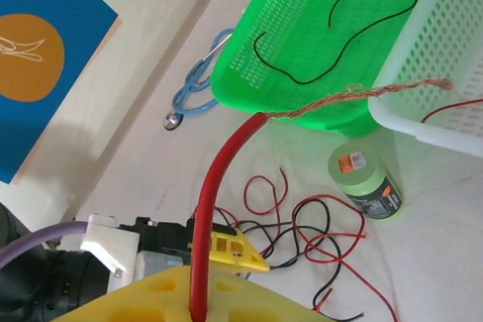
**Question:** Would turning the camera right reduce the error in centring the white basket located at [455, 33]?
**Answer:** yes

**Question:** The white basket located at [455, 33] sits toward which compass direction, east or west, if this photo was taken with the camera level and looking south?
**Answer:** west

